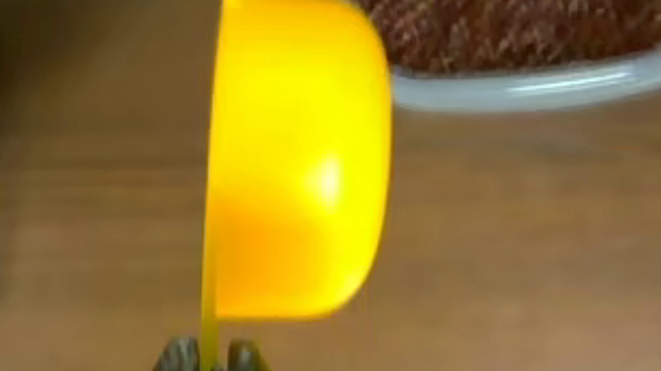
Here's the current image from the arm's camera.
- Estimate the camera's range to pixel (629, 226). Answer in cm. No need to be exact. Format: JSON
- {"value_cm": 35}
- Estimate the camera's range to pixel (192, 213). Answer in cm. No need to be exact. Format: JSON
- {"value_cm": 36}
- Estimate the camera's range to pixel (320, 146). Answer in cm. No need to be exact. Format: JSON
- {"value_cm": 10}
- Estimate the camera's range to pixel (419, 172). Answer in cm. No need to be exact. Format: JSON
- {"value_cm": 36}
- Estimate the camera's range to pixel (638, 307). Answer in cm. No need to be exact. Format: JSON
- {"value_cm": 35}
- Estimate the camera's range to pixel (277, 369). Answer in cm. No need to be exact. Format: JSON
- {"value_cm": 35}
